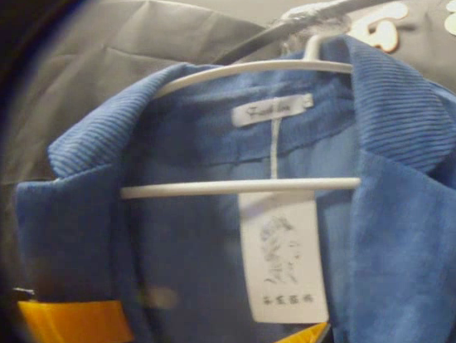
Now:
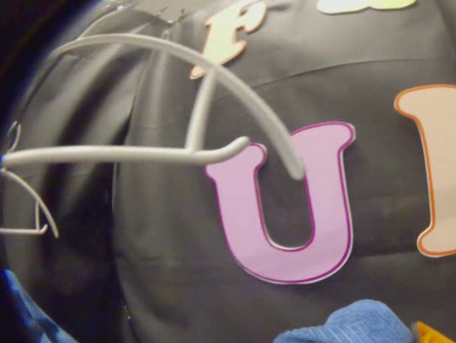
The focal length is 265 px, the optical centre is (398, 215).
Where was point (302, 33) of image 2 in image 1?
[443, 57]
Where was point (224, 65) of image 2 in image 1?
hidden
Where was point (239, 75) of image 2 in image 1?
hidden
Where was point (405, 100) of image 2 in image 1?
out of view
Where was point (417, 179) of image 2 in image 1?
out of view
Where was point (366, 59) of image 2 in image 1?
out of view
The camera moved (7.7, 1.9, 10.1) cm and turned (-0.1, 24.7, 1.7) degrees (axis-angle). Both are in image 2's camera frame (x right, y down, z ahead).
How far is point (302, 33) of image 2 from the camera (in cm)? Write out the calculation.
In image 1: (443, 57)
Lens distortion: too large to triangulate
Estimated depth: about 41.8 cm
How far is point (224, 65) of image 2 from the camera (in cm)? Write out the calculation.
In image 1: hidden, so can't triangulate
Estimated depth: about 39.6 cm
